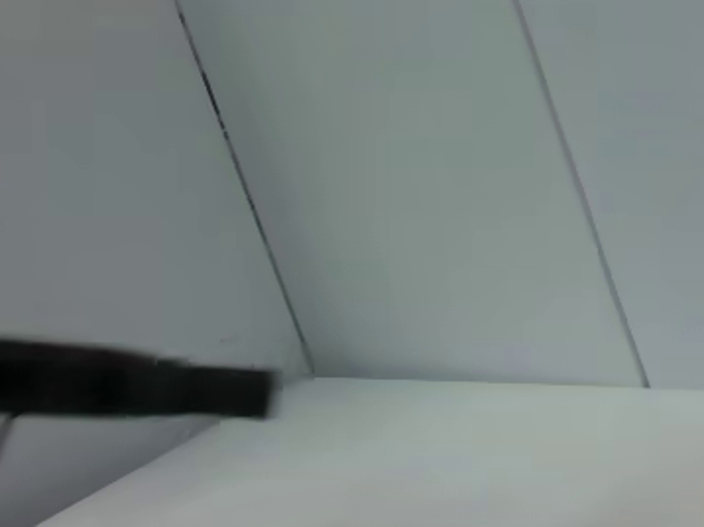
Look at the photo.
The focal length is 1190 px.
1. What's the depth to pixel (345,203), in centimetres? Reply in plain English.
Pixel (345,203) is at a depth of 96.6 cm.
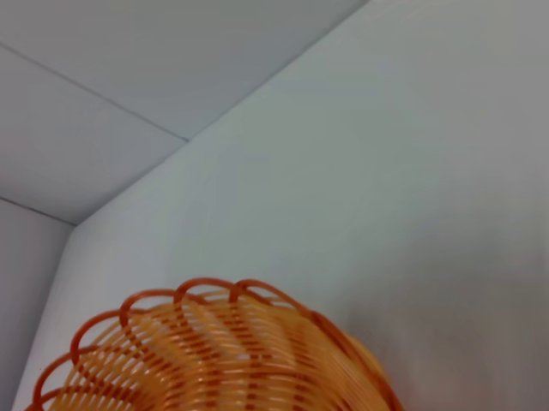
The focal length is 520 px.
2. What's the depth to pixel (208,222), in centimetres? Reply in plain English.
Pixel (208,222) is at a depth of 48.0 cm.
